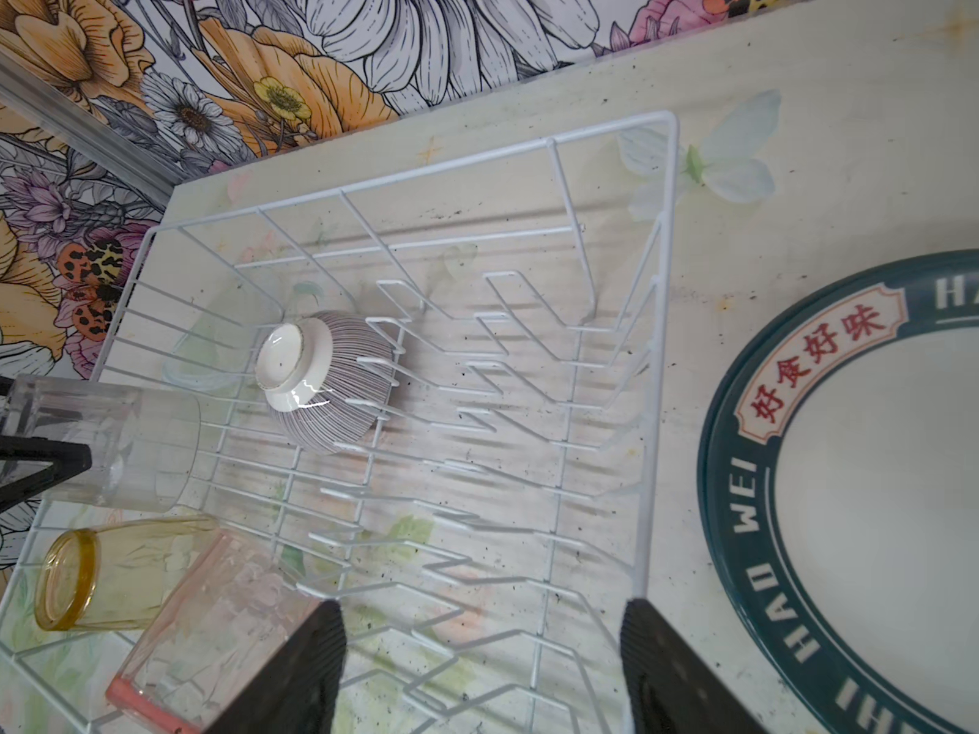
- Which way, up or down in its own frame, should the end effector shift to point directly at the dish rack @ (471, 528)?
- Down.
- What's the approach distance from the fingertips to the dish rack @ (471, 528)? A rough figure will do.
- 15 cm.
